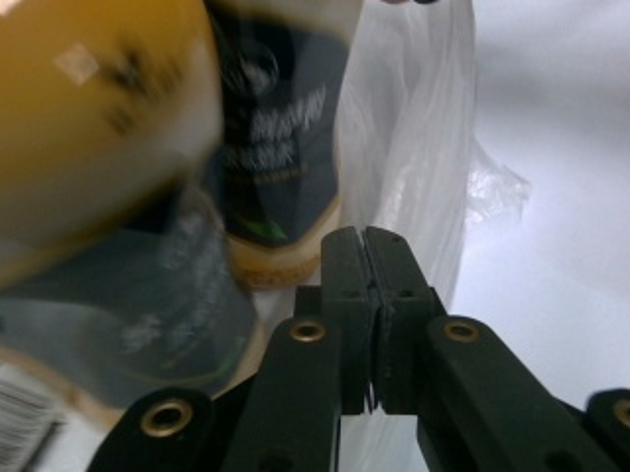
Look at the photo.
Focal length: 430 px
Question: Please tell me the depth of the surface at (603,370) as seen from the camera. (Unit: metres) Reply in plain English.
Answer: The surface at (603,370) sits 0.150 metres from the camera.

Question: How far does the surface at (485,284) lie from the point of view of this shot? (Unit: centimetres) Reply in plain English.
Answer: The surface at (485,284) sits 16.7 centimetres from the camera.

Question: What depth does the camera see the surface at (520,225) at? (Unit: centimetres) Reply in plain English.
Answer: Looking through the camera, the surface at (520,225) is about 18.3 centimetres away.

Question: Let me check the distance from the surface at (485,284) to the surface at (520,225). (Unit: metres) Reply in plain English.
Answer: Going straight from the surface at (485,284) to the surface at (520,225) covers 0.036 metres.

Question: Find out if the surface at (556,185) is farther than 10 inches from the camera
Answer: no

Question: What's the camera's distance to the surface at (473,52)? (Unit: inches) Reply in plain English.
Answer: The camera sees the surface at (473,52) at a depth of 9.7 inches.

